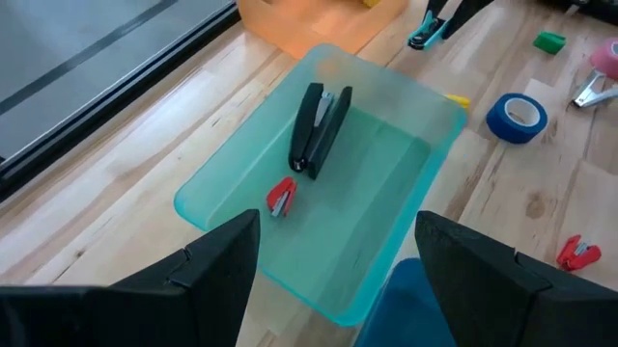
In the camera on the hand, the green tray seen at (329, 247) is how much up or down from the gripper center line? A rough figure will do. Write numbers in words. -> Down: twelve centimetres
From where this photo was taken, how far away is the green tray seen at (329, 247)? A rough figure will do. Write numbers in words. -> Thirty-two centimetres
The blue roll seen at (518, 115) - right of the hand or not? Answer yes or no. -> Yes
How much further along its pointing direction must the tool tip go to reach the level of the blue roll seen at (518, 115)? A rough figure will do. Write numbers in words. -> Thirty centimetres
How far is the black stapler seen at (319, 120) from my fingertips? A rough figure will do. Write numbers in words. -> Twenty-seven centimetres
